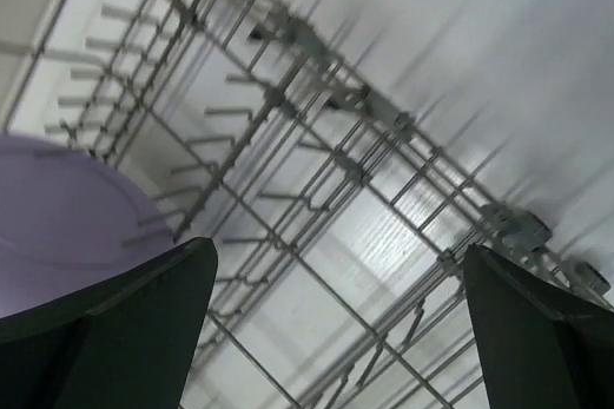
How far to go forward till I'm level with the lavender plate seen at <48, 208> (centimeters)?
11.1 centimeters.
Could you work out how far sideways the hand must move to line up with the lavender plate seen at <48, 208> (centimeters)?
Roughly 20.4 centimeters to the left for the lavender plate seen at <48, 208>.
